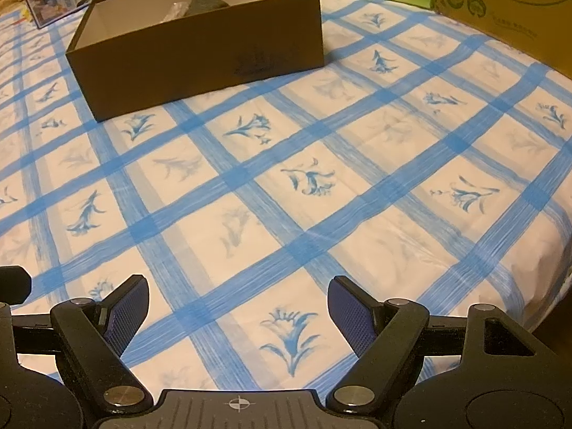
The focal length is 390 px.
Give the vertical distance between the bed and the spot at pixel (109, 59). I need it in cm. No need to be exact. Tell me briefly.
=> It's 9 cm up.
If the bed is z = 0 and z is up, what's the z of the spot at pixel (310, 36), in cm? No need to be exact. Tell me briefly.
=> It's 5 cm up.
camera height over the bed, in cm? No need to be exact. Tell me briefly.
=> It's 29 cm up.
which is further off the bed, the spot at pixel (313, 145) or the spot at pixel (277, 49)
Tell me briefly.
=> It's the spot at pixel (277, 49).
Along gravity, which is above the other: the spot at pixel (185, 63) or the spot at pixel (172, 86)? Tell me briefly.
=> It's the spot at pixel (185, 63).
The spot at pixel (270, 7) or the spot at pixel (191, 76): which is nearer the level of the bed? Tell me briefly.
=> The spot at pixel (191, 76) is lower.
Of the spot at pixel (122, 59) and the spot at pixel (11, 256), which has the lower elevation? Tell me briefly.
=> The spot at pixel (11, 256) is lower.
